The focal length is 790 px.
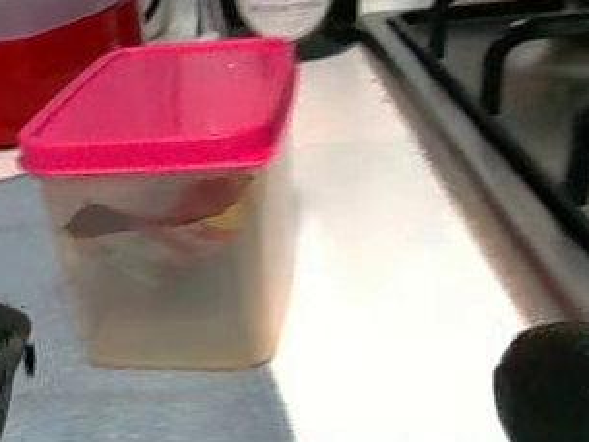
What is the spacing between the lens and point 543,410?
0.096m

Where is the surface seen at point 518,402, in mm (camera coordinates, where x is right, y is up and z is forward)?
(28, -23, 102)

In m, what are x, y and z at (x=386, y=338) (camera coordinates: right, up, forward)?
(0.022, -0.028, 0.190)

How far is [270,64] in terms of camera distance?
214mm

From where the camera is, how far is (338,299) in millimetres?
207

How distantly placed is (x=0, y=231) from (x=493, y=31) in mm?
257

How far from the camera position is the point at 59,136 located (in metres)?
0.175

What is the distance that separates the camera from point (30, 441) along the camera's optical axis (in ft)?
0.523

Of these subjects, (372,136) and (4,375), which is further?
(372,136)

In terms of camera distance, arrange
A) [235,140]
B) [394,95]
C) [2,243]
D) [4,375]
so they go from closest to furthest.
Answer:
[4,375] < [235,140] < [2,243] < [394,95]

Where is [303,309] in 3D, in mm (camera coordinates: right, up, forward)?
(2, -23, 204)

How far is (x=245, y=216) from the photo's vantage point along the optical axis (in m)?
0.174

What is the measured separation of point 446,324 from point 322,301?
32 millimetres

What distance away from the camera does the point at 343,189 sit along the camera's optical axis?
0.892 feet

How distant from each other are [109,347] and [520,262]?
4.37 inches

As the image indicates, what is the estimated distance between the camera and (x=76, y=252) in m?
0.181

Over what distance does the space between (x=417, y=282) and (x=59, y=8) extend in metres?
0.220

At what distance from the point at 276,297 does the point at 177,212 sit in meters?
0.035

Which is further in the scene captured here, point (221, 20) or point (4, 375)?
point (221, 20)

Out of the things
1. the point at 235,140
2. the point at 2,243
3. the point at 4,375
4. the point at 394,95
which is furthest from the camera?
the point at 394,95

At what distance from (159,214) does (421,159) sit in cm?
13.5

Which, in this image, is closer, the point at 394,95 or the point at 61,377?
the point at 61,377

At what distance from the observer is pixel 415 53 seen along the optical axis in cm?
38.7
